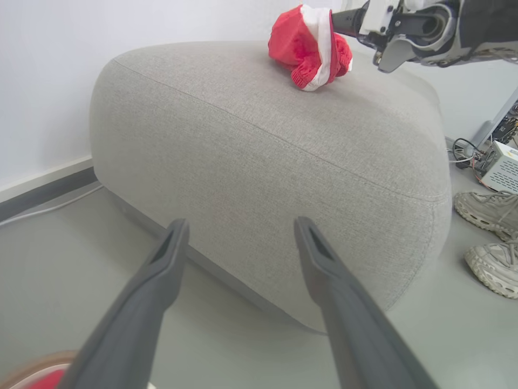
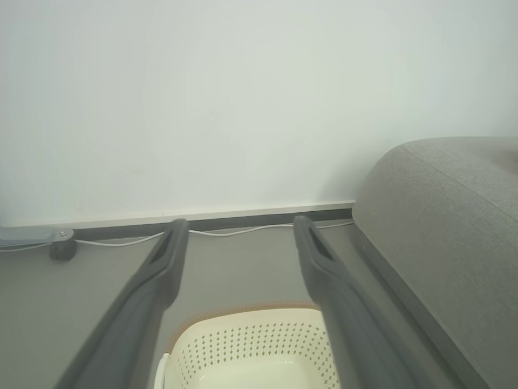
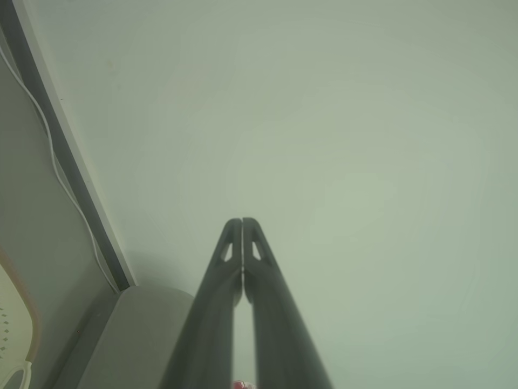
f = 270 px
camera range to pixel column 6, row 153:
49 cm
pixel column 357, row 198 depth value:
69 cm
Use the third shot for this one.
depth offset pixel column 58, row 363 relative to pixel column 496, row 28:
10 cm
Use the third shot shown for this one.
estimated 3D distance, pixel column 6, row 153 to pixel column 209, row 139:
41 cm
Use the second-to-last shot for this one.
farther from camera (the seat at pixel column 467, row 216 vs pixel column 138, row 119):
Pixel column 138, row 119
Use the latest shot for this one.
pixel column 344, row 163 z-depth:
65 cm
